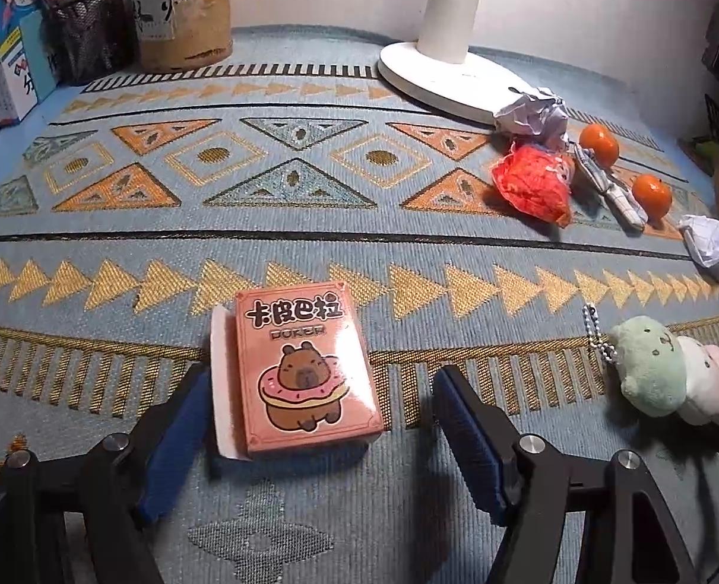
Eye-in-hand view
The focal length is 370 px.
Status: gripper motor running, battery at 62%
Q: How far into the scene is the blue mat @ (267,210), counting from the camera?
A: 6.8 in
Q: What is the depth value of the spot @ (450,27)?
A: 10.4 in
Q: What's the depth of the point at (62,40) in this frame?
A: 8.4 in
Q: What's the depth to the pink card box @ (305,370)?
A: 4.3 in
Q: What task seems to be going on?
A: The gripper seems to be about to grasp a small pink card box on the table.
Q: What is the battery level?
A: 62%
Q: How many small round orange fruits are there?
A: Two
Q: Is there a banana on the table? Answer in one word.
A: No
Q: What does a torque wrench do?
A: It tightens a bolt or nut to a chosen torque.
